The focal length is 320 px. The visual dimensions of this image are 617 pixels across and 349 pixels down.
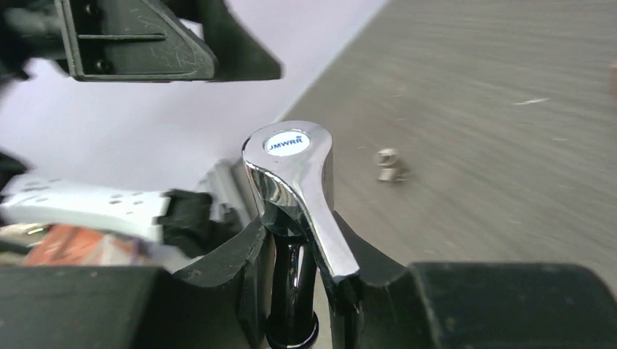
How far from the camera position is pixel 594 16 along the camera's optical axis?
13.59 inches

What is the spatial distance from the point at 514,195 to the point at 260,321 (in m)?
0.302

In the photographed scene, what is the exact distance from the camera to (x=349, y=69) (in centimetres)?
62.3

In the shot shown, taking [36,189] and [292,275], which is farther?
[36,189]

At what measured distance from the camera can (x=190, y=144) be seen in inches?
29.53

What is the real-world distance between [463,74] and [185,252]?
0.470 meters

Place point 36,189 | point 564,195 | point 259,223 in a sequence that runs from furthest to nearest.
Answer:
1. point 36,189
2. point 564,195
3. point 259,223

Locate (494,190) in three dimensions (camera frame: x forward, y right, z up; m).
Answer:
(0.320, 0.195, -0.012)

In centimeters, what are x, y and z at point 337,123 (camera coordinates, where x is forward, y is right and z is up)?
(55.6, 5.9, 9.7)

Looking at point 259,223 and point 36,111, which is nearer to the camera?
point 259,223

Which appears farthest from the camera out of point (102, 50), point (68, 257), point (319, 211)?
point (68, 257)

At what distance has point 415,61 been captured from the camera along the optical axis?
505 millimetres

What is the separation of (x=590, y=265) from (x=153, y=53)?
1.132 ft

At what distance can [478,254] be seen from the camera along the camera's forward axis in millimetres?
300

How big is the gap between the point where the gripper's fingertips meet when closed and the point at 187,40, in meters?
0.114

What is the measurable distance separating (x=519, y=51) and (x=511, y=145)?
0.455 ft

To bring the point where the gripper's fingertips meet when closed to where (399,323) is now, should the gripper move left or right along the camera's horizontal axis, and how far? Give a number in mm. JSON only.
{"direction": "right", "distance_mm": 16}

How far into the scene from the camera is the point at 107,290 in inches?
1.26

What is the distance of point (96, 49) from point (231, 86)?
0.555m

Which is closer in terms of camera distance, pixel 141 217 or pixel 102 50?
pixel 102 50

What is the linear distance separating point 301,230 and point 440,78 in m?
0.433

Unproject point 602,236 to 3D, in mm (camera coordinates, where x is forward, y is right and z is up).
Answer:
(247, 236, -46)

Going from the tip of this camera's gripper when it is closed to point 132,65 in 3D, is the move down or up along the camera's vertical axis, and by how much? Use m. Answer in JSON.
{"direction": "up", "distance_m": 0.084}

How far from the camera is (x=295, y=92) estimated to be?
78.1 cm

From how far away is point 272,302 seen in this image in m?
0.108

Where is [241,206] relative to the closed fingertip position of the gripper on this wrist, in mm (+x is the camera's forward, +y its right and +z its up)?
(478, -123, -37)

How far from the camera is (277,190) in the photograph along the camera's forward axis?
0.304ft
